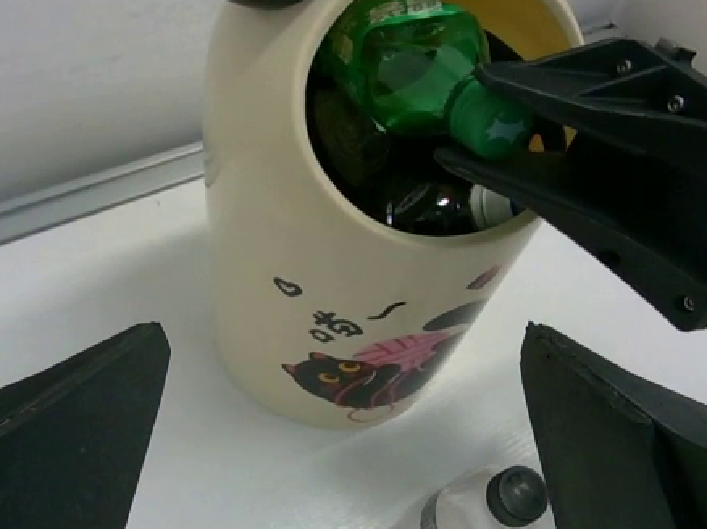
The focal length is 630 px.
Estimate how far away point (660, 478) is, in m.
0.08
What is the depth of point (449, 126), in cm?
26.9
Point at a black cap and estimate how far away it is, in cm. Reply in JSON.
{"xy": [517, 495], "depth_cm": 33.5}
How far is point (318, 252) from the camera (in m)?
0.30
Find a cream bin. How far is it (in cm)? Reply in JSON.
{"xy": [281, 197], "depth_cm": 28.5}
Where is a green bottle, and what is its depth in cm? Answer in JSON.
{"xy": [409, 58], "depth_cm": 27.2}
